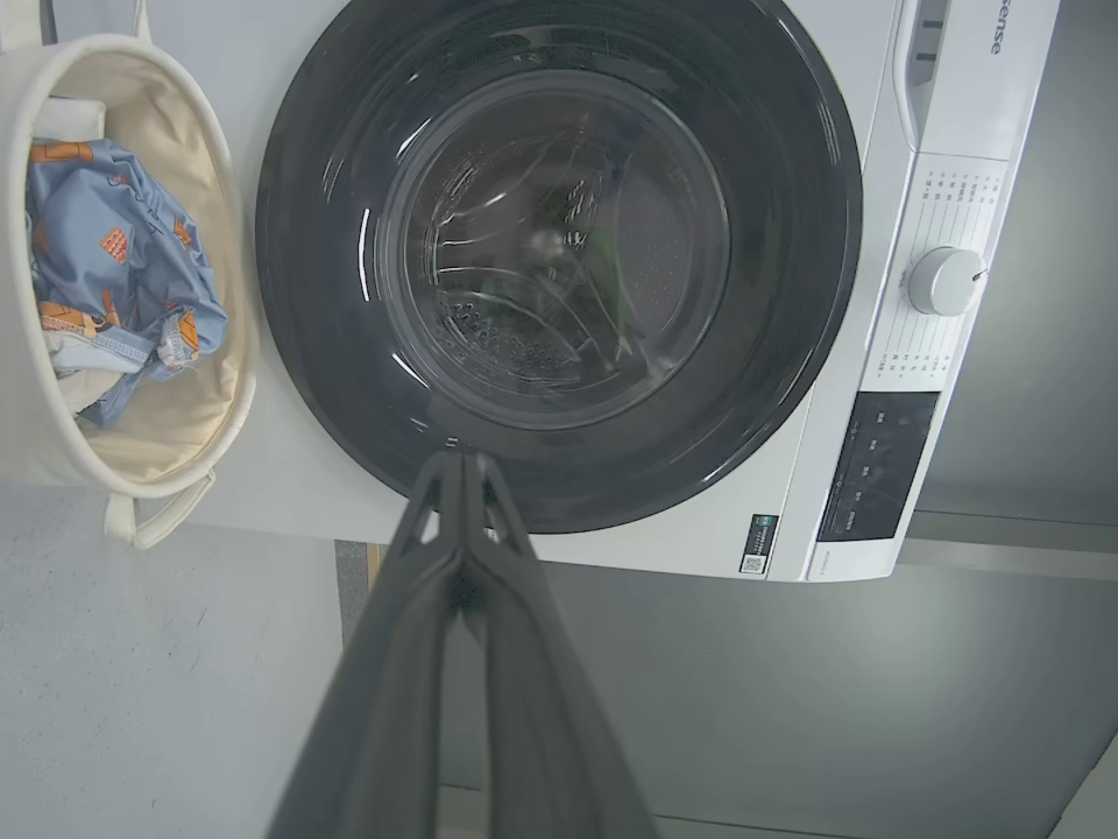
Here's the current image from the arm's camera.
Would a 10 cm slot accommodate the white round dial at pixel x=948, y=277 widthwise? Yes.
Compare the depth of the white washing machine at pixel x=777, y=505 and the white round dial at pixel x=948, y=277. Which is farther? It would be the white washing machine.
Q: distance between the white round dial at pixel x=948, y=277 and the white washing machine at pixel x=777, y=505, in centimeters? The distance is about 22.8 cm.
